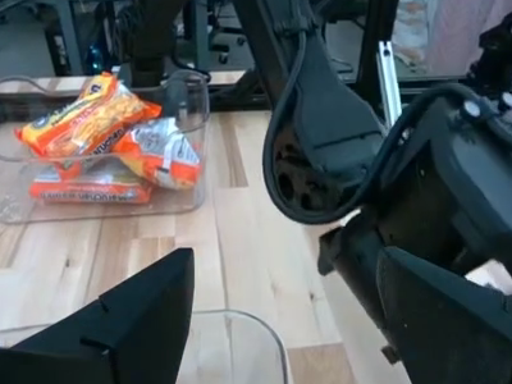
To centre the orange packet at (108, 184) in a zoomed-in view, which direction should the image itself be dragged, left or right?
right
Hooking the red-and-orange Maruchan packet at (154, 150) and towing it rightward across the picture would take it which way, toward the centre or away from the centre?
toward the centre
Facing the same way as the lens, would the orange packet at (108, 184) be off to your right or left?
left
